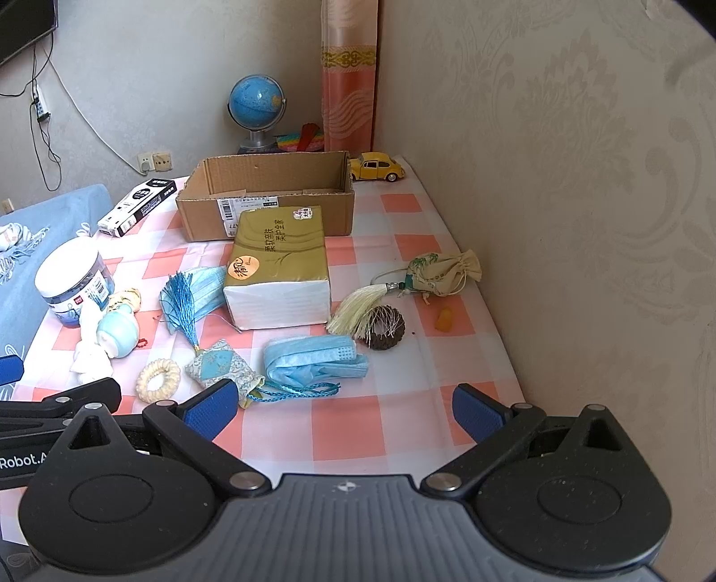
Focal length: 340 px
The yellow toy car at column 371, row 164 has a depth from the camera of 524 mm.
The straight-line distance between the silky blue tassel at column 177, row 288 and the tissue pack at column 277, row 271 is 115 mm.
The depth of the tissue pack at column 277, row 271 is 290 mm.
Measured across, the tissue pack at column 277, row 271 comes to 92 mm.
